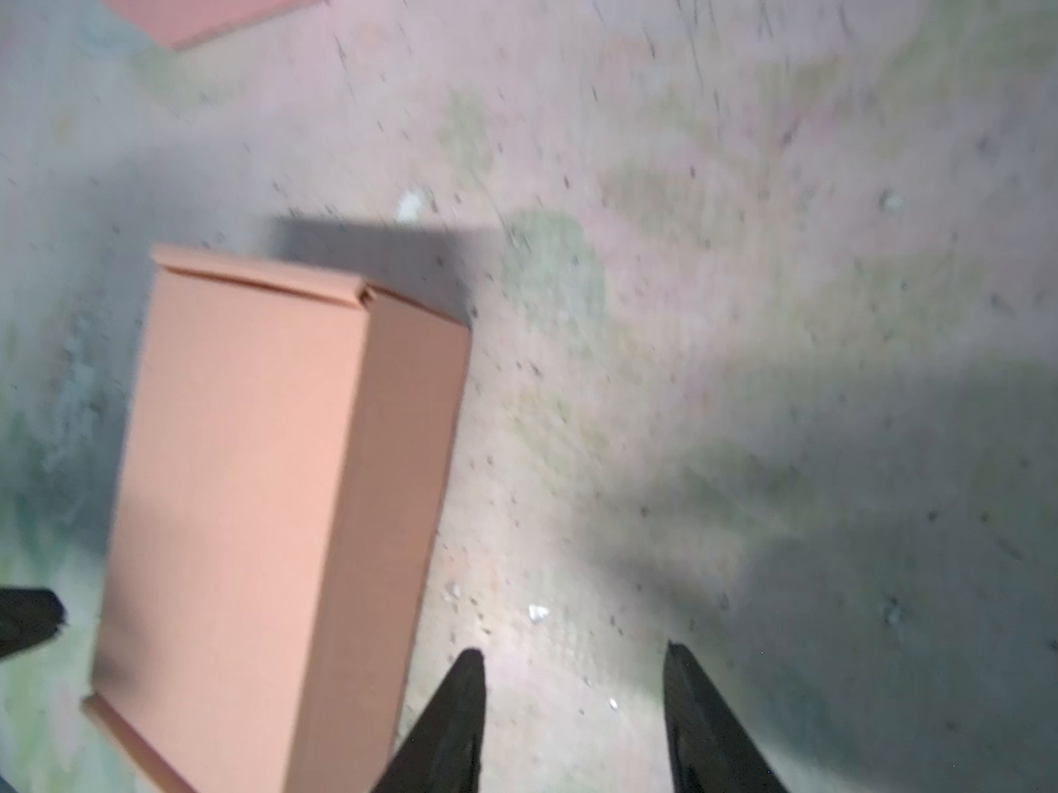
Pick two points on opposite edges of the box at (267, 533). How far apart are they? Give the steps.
Actual size ≈ 11.1 cm
Edges: (115, 511), (428, 558)
Size in pixels = √((428 − 115)² + (558 − 511)²) = 317 px
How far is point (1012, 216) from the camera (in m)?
0.097
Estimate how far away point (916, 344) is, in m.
0.103
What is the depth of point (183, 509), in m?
0.139
